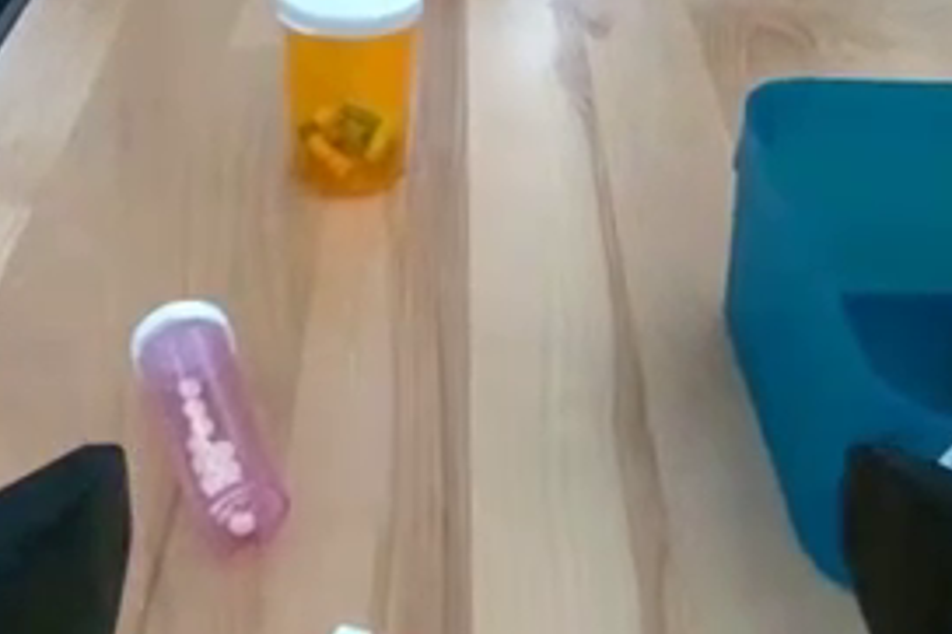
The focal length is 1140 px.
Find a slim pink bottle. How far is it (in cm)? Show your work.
Location: (183, 338)
Opposite edges: (168, 303), (248, 542)
Size in pixels = sqrt((248 - 168)**2 + (542 - 303)**2) = 252 px
Physical size ~ 6.5 cm
Distance from the camera = focal length * physical size / size in pixels = 1140 * 6.5 / 252 = 29.4 cm
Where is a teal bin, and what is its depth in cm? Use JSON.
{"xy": [883, 166], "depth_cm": 31.2}
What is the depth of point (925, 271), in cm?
33.2
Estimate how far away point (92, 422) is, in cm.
29.6
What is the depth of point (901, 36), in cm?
46.0
